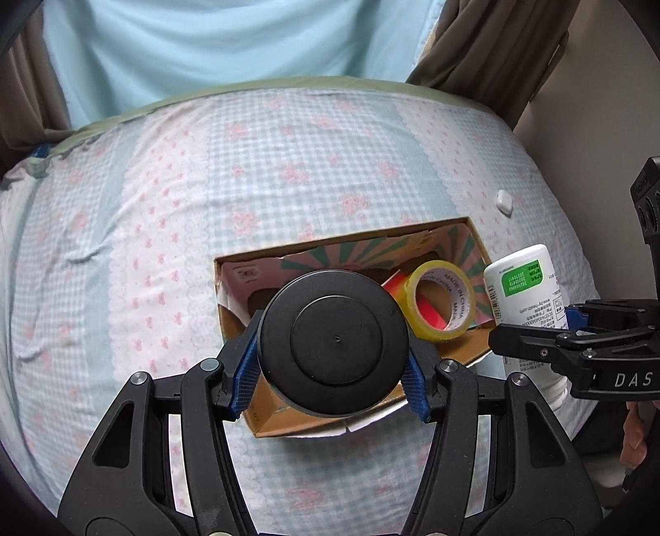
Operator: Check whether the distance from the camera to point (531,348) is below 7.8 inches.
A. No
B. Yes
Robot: B
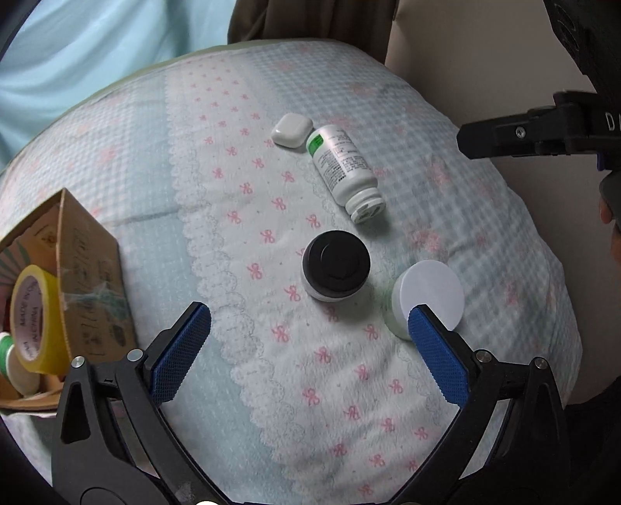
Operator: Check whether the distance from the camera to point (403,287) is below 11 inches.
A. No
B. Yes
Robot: B
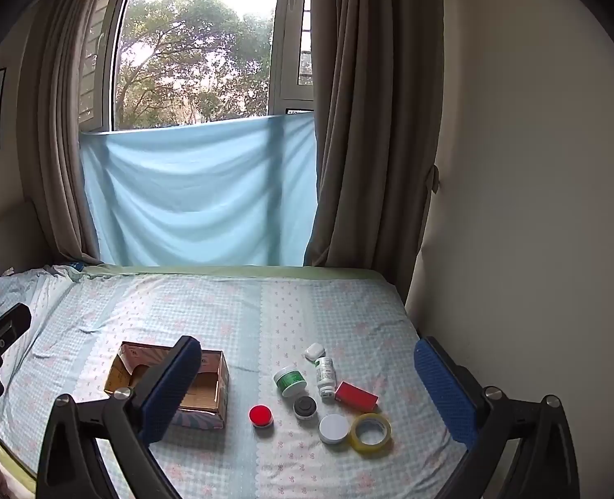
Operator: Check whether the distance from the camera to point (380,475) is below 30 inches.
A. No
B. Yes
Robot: B
